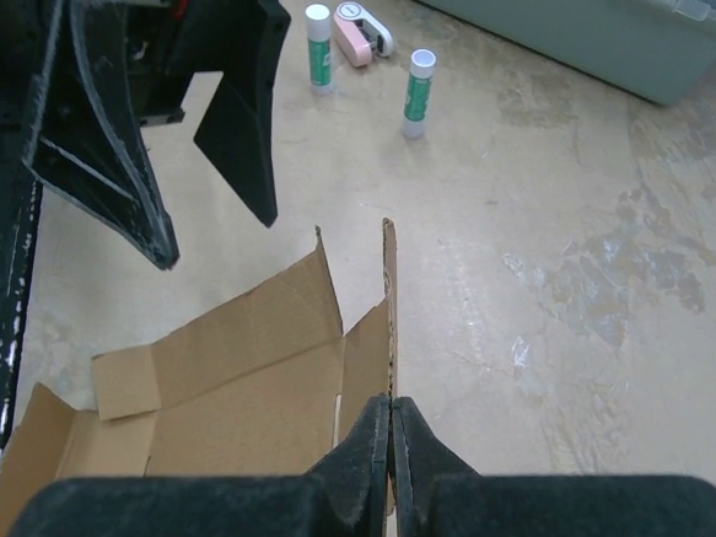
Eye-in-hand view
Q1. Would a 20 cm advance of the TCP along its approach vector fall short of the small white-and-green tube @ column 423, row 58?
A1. Yes.

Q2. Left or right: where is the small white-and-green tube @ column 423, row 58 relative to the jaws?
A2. Right.

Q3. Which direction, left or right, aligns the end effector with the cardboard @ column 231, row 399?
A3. Left.

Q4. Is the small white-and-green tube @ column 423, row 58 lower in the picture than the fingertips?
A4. No.

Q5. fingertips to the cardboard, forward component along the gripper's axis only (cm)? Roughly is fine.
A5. 11 cm.

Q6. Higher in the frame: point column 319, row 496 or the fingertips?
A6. The fingertips.

